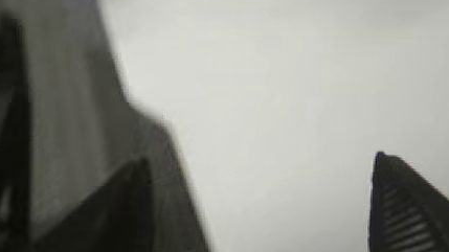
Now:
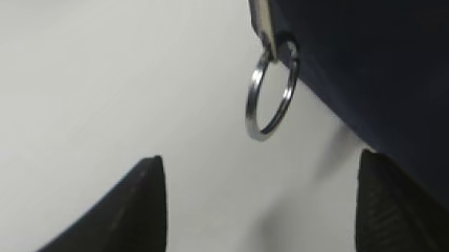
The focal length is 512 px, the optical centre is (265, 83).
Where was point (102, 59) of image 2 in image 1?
[448, 74]
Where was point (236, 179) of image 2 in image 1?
out of view
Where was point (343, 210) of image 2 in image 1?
out of view
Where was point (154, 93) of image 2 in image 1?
out of view
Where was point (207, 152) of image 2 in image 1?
out of view
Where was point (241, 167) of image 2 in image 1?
out of view
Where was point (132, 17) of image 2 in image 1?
out of view
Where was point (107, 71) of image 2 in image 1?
out of view
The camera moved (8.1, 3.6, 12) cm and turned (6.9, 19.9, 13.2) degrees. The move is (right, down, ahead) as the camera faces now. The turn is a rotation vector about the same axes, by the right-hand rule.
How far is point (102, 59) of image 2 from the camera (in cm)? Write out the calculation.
Same point in image 1: (448, 74)
Lens distortion: small
Without the rotation = (448, 74) rotated by (-6.9, -19.9, -13.2) degrees = (265, 115)
Parallax in x = 265 - 102 = 163 px
Pixels from centre = 265 - 265 = 0 px
Depth = (focal length * move right - pixels from centre * move ahead) / parallax = (512 * 8.1 - 0 * 12) / 163 = (4147.2 - 0) / 163 = 4147.2 / 163 = 25.4 cm
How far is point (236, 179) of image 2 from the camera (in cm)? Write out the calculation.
Same point in image 1: out of view, so can't triangulate
Depth by eye ~ 20.0 cm
